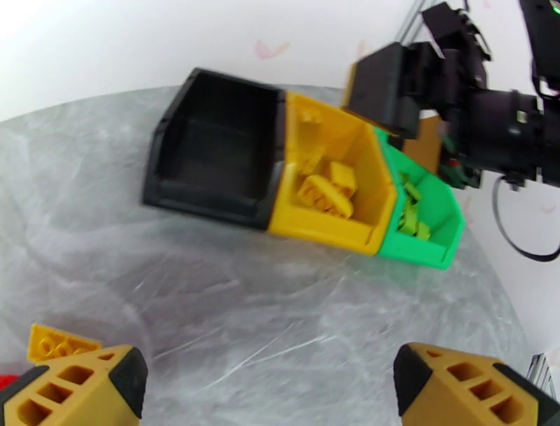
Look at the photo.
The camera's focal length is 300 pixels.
### distance from camera to point (478, 44)? Say it as you would aloud.
one hundred forty-seven millimetres

### Find the depth of the yellow lego at pixel (52, 344). Say it as you would aloud.
one hundred fifty-five millimetres

### Need to know how much deeper point (417, 330) is than point (442, 101). Say it as you would aloud.
one hundred fifty-three millimetres

### How far back from the lens is the bins at pixel (329, 189)? Say it as you would aloud.
three hundred twenty millimetres

### Estimate the real-world distance between the bins at pixel (329, 189) and the yellow lego at pixel (52, 344). Say it as you would aloud.
three hundred nine millimetres

### Check whether the distance from the camera to point (334, 306) exceeds 100 millimetres.
yes

